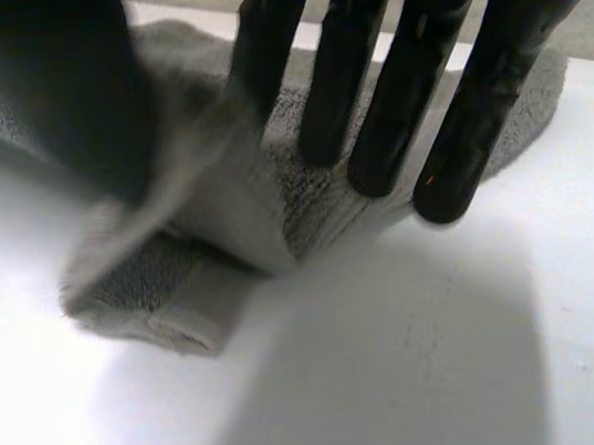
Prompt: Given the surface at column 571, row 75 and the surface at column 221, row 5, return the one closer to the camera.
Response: The surface at column 571, row 75

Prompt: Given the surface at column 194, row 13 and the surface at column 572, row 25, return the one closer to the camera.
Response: The surface at column 572, row 25

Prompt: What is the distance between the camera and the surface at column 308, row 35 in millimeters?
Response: 598 mm

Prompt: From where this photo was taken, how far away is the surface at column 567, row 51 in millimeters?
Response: 586 mm

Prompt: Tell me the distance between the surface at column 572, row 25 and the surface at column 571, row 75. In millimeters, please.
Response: 84 mm

